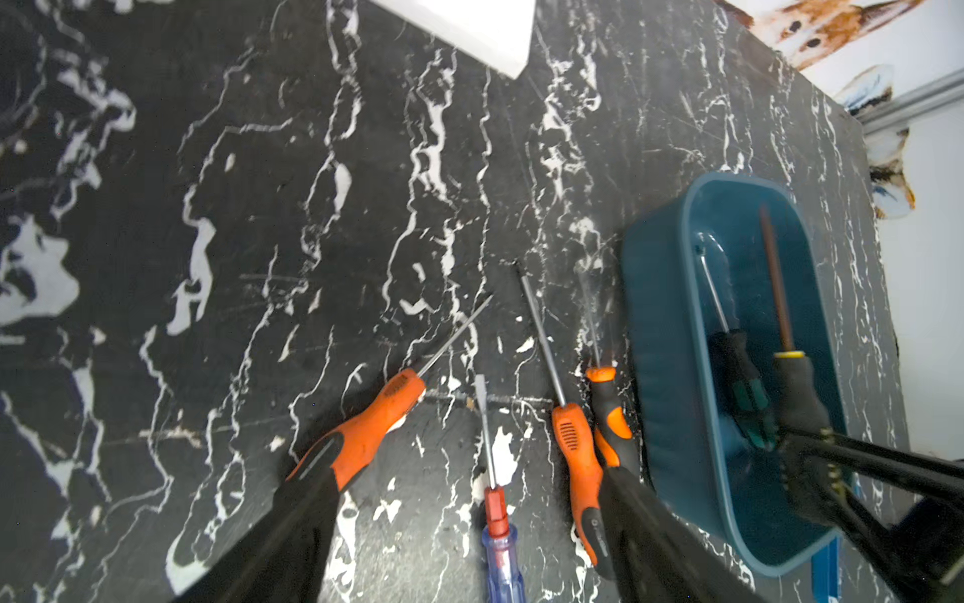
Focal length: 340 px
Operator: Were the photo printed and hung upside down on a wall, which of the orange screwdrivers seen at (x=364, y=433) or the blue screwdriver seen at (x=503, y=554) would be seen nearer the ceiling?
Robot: the blue screwdriver
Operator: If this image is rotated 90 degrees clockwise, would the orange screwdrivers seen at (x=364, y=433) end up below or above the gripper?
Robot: above
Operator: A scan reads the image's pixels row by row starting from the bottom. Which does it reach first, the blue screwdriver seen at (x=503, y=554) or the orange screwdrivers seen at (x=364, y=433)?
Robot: the blue screwdriver
